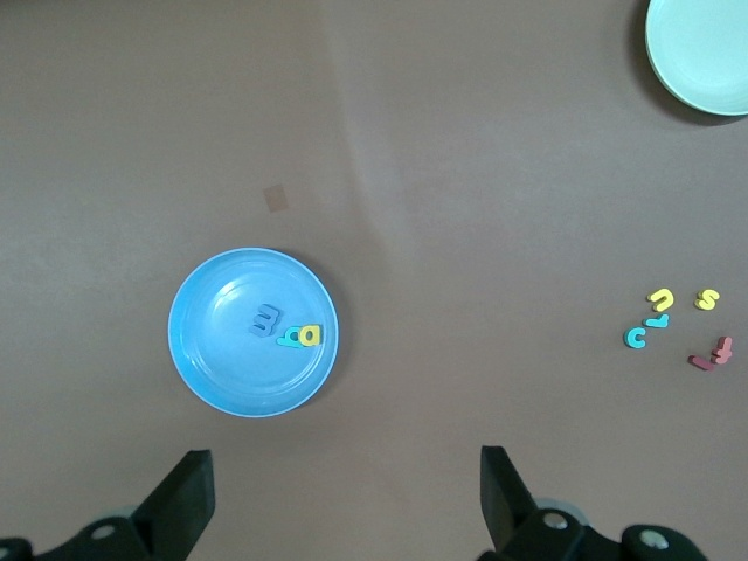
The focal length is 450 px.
20 centimetres forward along the gripper axis — would that still leave it short of the blue plate at (250,297)?
yes
How do I reposition the tool tip sideways and up or down so it's aimed at the blue plate at (250,297) in cm? Tell me briefly.
14.1 centimetres left and 1.5 centimetres up in the tool frame.
